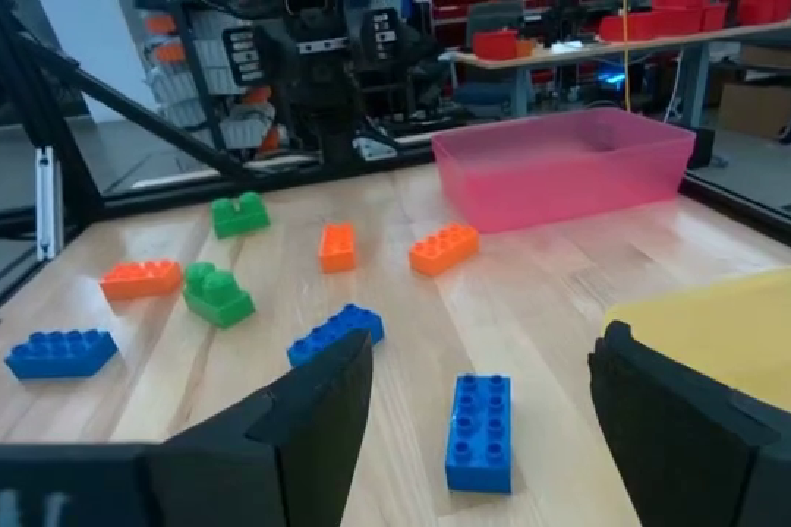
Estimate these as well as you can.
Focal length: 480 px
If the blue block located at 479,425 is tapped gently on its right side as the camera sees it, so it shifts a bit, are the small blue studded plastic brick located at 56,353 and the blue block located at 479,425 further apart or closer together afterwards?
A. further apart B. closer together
B
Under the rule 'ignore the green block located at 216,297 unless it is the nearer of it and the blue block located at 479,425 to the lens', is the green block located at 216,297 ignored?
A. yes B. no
A
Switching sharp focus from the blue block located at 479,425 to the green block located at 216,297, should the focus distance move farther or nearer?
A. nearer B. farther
B
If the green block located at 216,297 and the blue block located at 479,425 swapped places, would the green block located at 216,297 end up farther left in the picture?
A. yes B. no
B
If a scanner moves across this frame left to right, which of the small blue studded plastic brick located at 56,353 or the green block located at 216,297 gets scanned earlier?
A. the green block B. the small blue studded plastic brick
B
